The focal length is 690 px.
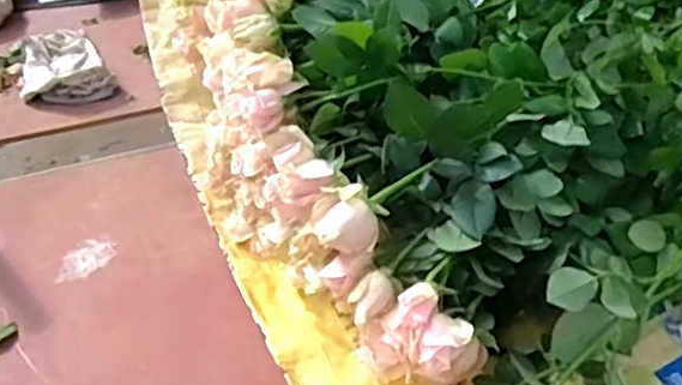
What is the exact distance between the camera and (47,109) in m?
1.02

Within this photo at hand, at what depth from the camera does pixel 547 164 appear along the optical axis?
61.4 centimetres

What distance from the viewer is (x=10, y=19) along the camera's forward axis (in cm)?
125.4

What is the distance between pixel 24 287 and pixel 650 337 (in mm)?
633

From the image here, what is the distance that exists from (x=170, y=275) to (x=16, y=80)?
0.55 metres

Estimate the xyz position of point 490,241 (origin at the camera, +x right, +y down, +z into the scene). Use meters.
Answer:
(0.119, 0.039, 0.543)

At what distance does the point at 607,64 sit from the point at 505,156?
161 millimetres

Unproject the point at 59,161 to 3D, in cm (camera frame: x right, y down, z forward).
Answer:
(-98.9, -10.9, 241.2)

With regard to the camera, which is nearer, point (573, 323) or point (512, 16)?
point (573, 323)

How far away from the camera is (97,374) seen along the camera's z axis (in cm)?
64.7

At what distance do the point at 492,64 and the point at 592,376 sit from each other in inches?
11.42

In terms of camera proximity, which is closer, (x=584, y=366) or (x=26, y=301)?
(x=584, y=366)

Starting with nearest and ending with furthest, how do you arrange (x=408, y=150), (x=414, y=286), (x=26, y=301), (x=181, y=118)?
(x=414, y=286) < (x=408, y=150) < (x=26, y=301) < (x=181, y=118)

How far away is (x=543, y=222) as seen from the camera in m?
0.59

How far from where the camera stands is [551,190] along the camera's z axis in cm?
59.2

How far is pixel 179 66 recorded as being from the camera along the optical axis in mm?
918

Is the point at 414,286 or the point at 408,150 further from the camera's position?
the point at 408,150

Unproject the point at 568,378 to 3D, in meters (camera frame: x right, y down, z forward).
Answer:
(0.189, 0.154, 0.567)

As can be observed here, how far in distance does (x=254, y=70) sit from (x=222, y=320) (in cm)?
24.7

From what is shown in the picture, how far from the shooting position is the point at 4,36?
3.950ft

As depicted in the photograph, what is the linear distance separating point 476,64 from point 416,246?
19.9 cm

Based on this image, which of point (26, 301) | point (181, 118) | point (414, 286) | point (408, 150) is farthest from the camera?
point (181, 118)

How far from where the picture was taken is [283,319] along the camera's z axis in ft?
2.15
